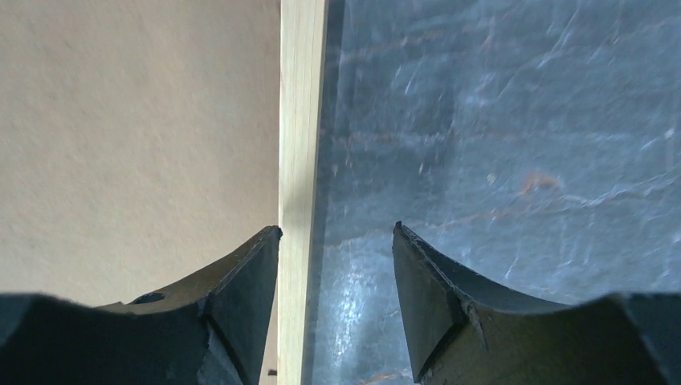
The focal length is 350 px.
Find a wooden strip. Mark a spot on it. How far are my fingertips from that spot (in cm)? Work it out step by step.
Where the fingertips would meet: at (335, 232), depth: about 15.0 cm
Wooden strip: at (301, 54), depth: about 13.1 cm
Forward = object depth - fingertip depth = 13.1 - 15.0 = -1.9 cm
Right of the fingertips: about -1.3 cm
Down from the fingertips: about -7.0 cm
Distance = sqrt(forward^2 + right^2 + down^2) = sqrt((-1.9)^2 + (-1.3)^2 + (-7.0)^2) = 7.4 cm
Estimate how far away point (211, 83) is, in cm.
14.1
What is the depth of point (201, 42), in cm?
13.3
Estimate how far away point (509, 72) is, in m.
0.138
